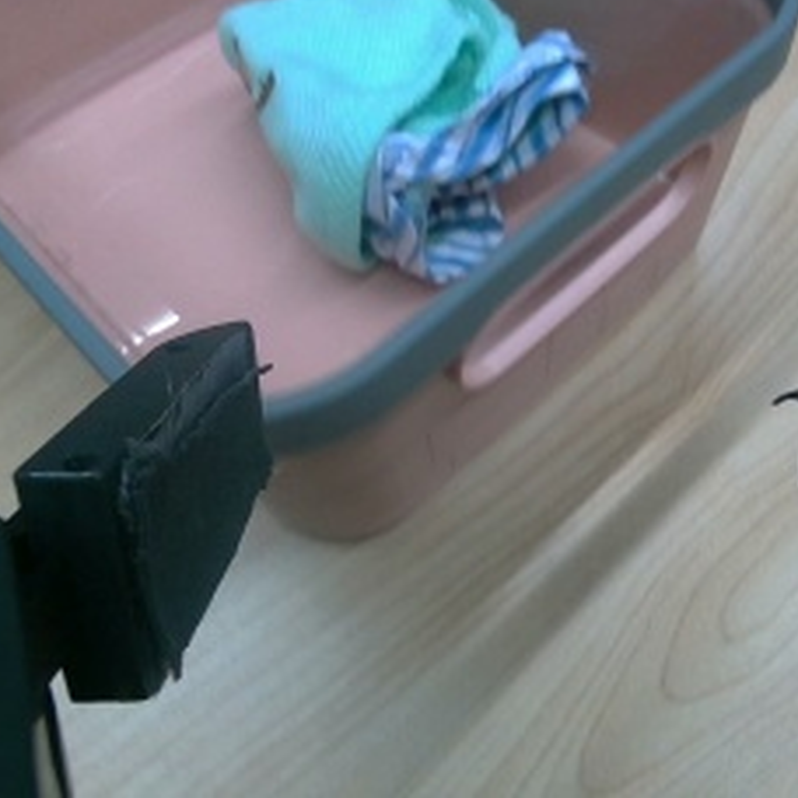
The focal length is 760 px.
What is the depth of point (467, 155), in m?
0.210
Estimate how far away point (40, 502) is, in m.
0.069
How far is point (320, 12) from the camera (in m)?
0.256
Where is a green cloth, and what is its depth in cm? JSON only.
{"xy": [386, 43], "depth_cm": 24.5}
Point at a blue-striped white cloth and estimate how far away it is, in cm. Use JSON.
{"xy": [435, 176], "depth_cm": 20.9}
